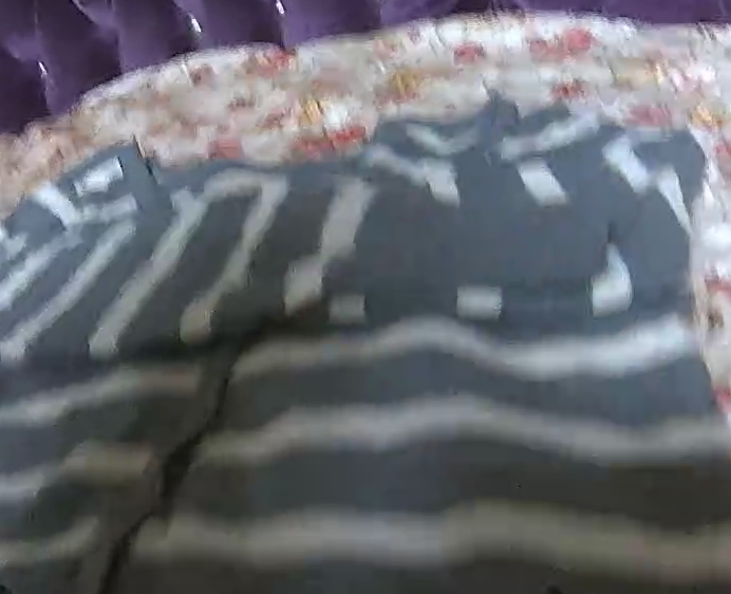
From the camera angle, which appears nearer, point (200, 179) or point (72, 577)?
point (72, 577)

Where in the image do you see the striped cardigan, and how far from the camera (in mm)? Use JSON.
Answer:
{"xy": [325, 439], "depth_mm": 230}

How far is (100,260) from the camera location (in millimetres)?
352

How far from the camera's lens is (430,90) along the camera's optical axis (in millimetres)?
515

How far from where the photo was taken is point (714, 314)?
0.259 metres

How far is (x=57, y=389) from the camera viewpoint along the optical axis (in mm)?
296

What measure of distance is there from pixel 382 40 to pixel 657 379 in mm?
467

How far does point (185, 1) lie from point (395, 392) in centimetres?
60.8

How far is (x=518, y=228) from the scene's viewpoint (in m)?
0.294

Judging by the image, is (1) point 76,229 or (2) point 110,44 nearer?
(1) point 76,229

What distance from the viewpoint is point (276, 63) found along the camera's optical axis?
2.138 feet

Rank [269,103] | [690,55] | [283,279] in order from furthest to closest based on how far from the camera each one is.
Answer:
[269,103]
[690,55]
[283,279]

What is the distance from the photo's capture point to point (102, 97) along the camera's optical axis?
0.735 m

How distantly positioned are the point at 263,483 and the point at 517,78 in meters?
0.370

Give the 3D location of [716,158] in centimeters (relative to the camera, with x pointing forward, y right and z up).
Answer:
(35.5, 17.1, 7.2)

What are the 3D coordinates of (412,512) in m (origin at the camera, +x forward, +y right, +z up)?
(0.200, 0.013, -0.056)

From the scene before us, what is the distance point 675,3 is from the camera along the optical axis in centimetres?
53.9

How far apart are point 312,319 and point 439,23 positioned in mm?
405
